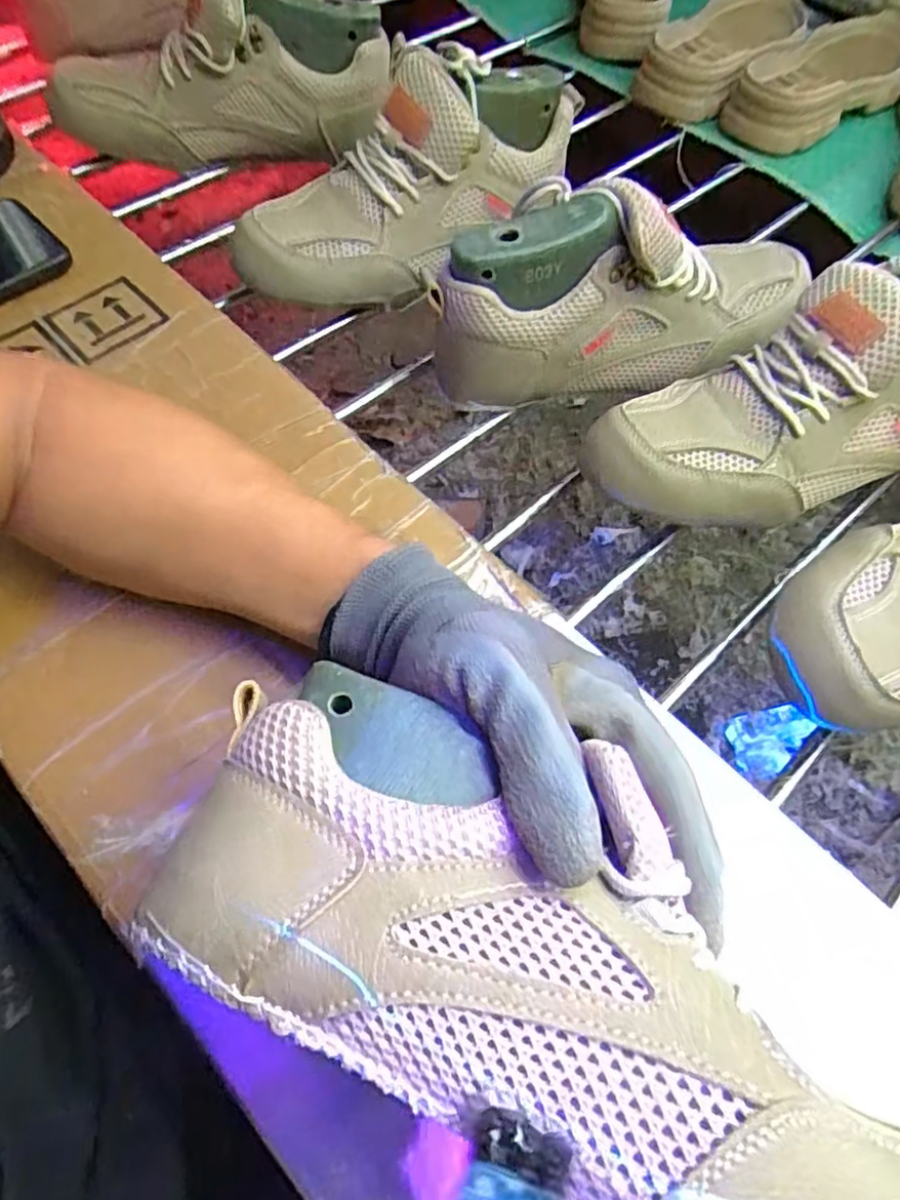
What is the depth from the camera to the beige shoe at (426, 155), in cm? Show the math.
Edges: (518, 68), (312, 305)
True size parallel to the image plane ≈ 22.2 cm
Size in the image = sqrt((518 - 312)^2 + (305 - 68)^2) = 314 px
Focal length ≈ 670 px
Depth = focal length * true size / size in the image = 670 * 22.2 / 314 = 47.4 cm
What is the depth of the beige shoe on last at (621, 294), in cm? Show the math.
Edges: (431, 301), (808, 266)
True size parallel to the image plane ≈ 24.5 cm
Size in the image = sqrt((808 - 431)^2 + (301 - 266)^2) = 379 px
Depth = focal length * true size / size in the image = 670 * 24.5 / 379 = 43.3 cm
